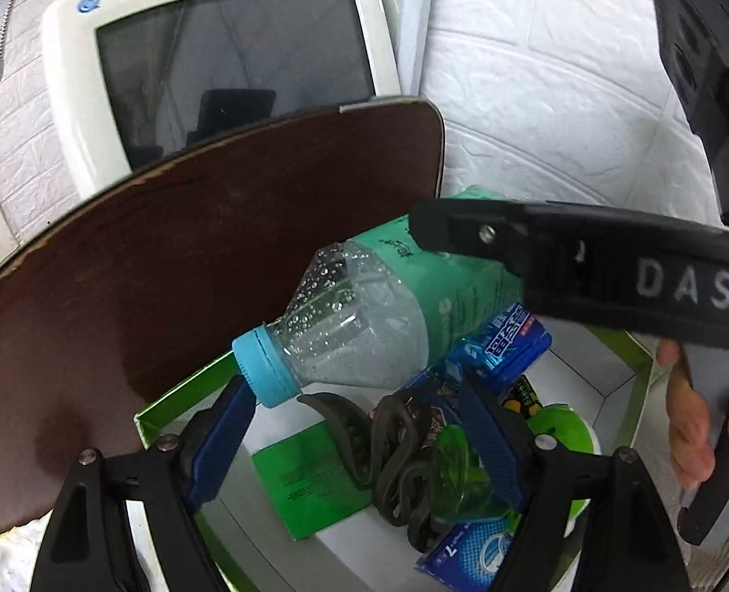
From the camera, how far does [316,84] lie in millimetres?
156

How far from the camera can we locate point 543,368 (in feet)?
0.756

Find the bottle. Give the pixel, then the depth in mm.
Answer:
(360, 330), 105 mm

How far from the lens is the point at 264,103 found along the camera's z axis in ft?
0.464

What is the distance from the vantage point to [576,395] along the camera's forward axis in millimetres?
212

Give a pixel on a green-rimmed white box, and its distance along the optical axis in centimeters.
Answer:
[177, 396], 13.9 centimeters

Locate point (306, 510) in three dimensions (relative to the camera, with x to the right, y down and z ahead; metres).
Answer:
(-0.032, 0.120, 0.142)

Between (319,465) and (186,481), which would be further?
(319,465)

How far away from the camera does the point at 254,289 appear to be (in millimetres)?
157

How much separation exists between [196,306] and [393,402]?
0.351ft

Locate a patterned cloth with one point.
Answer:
(9, 549)

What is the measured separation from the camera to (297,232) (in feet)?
0.513

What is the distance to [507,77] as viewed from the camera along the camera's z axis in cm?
15.4

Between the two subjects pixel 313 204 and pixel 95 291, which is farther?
pixel 313 204

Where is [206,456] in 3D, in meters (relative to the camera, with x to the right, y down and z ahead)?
(-0.042, 0.043, 0.067)

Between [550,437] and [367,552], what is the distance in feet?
0.471

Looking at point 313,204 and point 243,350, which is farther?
point 313,204

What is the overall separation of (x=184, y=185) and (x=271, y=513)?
187 millimetres

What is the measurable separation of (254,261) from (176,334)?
0.179 ft

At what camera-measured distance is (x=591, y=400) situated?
0.682ft
